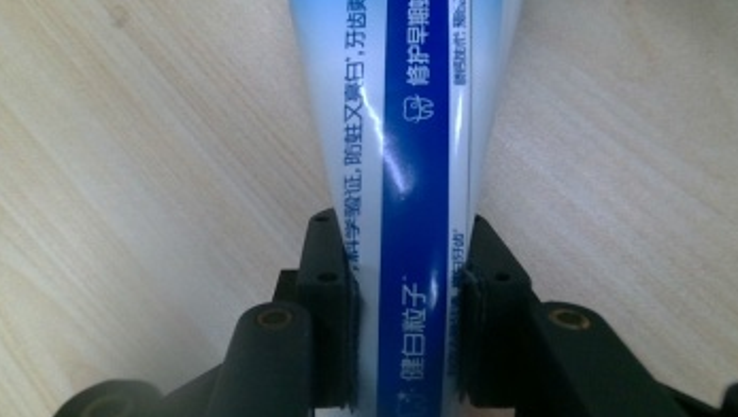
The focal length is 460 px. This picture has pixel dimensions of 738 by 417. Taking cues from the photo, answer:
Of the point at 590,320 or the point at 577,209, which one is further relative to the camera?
the point at 577,209

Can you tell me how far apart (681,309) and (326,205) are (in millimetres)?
90

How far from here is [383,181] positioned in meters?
0.08

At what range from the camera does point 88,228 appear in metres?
0.13

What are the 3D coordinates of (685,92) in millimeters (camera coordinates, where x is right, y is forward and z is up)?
(75, 112, 27)

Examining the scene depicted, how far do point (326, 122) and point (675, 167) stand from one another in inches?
3.39

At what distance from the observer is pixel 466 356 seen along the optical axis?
0.08 metres

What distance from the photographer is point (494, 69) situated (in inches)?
3.25

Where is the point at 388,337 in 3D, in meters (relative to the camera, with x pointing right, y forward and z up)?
(0.003, 0.083, -0.023)

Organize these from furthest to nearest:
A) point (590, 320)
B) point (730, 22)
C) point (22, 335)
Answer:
point (22, 335) > point (730, 22) > point (590, 320)

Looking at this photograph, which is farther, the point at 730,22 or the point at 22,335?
the point at 22,335

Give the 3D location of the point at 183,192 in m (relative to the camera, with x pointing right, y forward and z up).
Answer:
(-0.051, 0.126, 0.004)

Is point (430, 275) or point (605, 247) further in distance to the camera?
point (605, 247)

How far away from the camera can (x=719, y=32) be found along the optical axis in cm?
11.1

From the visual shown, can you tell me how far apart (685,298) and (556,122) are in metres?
0.05

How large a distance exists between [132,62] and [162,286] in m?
0.06

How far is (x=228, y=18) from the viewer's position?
0.406ft

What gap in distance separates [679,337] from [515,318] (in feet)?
0.20

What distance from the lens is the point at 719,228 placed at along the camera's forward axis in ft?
0.37

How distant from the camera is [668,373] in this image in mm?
114

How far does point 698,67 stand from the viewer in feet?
0.37

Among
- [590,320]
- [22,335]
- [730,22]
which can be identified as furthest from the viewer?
[22,335]

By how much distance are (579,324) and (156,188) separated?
109mm
